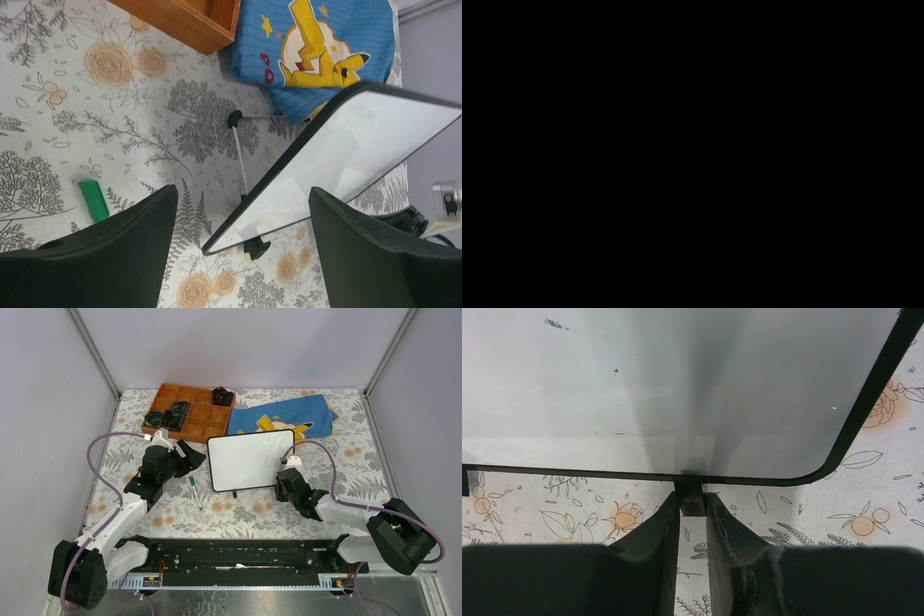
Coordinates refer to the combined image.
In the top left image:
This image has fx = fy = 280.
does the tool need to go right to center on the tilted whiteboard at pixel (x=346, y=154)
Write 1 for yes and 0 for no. 1
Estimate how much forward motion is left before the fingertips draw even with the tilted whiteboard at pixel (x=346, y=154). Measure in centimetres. 6.6 cm
